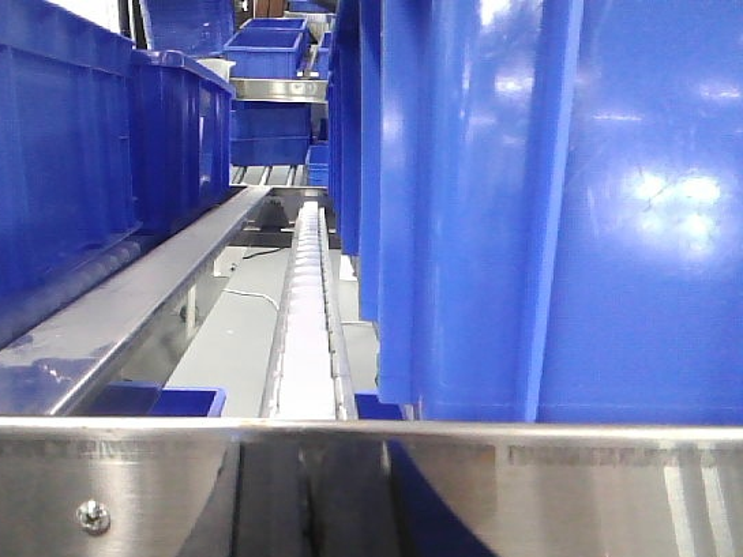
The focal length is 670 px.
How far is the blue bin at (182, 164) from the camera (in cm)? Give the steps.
Actual size ≈ 16.4 cm
Edges: (182, 55), (182, 228)
Size in pixels = 228 - 55 = 173 px
Distance = focal length · actual size / size in pixels = 670 · 16.4 / 173 = 63.5 cm
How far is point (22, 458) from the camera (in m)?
0.199
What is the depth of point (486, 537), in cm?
19.3
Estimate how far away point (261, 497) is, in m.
0.090
